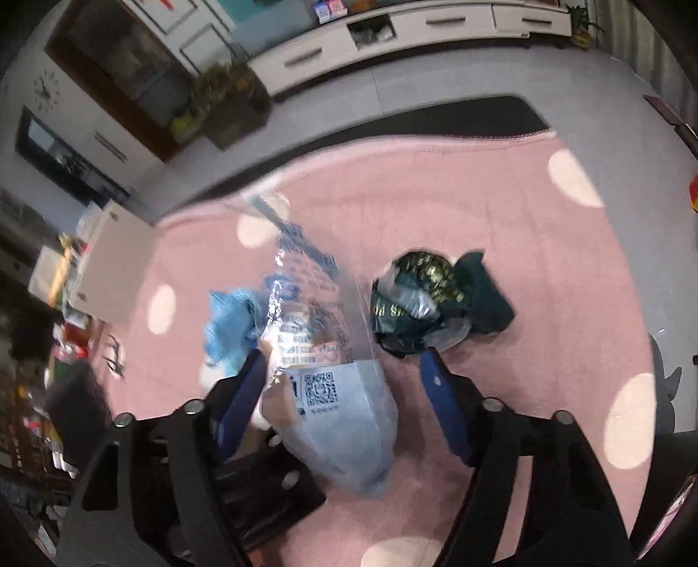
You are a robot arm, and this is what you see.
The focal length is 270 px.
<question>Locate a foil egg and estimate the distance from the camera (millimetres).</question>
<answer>not found</answer>
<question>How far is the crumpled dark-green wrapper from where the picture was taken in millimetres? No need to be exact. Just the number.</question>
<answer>131</answer>
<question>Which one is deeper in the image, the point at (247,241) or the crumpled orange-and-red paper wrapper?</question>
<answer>not in view</answer>
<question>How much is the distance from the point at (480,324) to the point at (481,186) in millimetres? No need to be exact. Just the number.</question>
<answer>129</answer>
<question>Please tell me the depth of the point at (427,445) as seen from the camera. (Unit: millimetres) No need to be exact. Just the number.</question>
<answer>141</answer>
